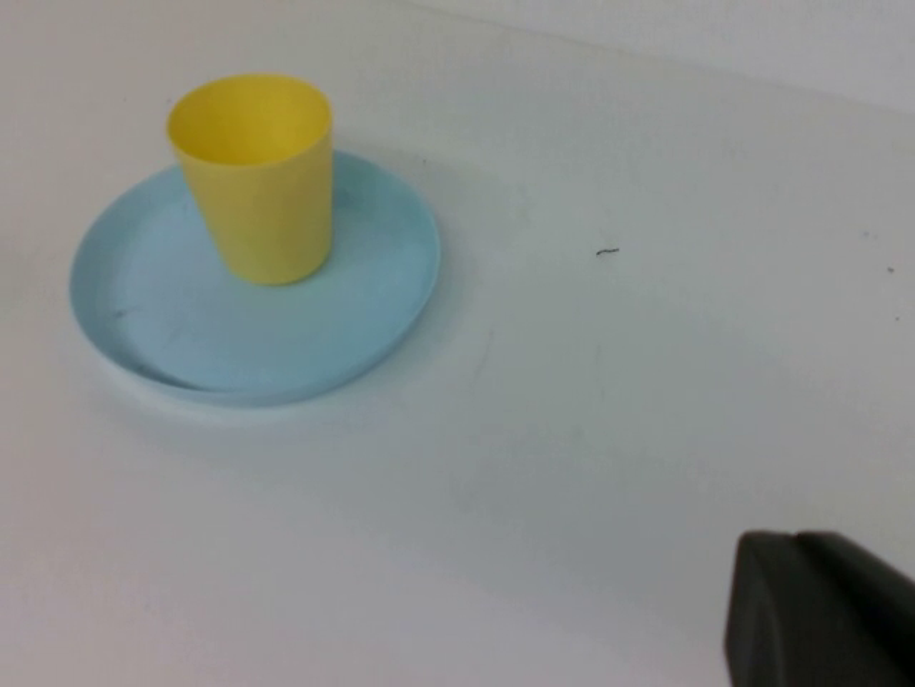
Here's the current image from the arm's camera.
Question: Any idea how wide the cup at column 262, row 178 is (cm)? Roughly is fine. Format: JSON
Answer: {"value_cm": 7}

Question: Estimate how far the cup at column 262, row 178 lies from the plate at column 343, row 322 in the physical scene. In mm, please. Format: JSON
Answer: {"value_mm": 87}

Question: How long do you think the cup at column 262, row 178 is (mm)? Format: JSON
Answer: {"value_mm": 101}

